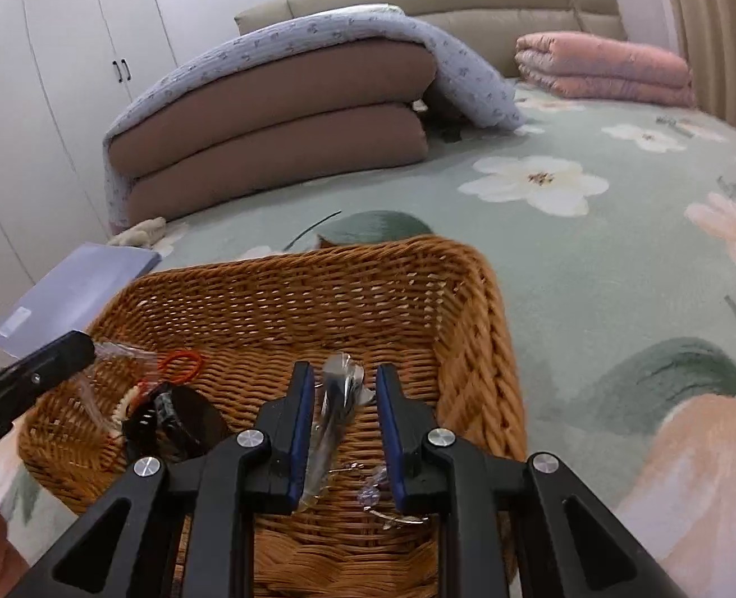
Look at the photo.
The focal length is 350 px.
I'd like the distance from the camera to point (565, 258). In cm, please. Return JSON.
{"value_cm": 25}
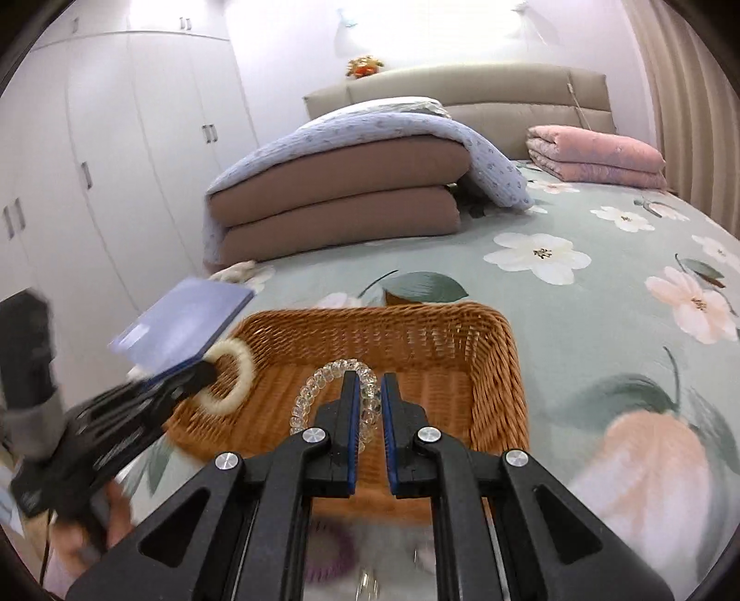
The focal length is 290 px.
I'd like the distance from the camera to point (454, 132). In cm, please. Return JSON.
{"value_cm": 48}
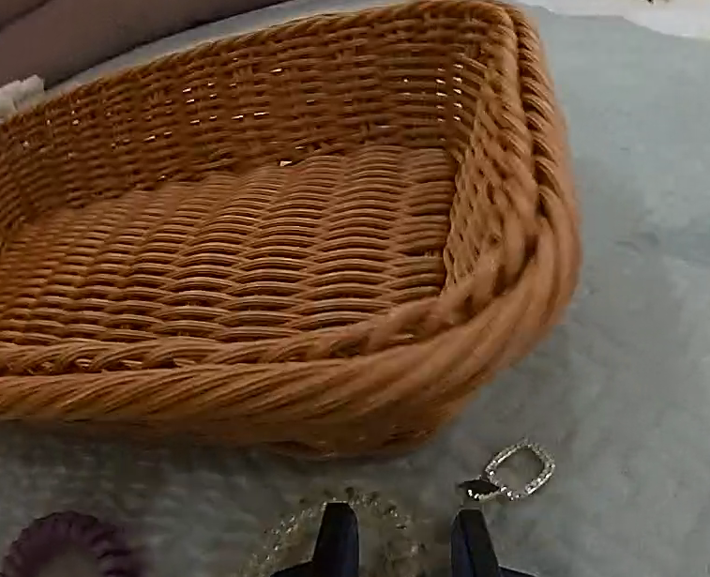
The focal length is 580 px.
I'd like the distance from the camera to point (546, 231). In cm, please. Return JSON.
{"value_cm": 9}
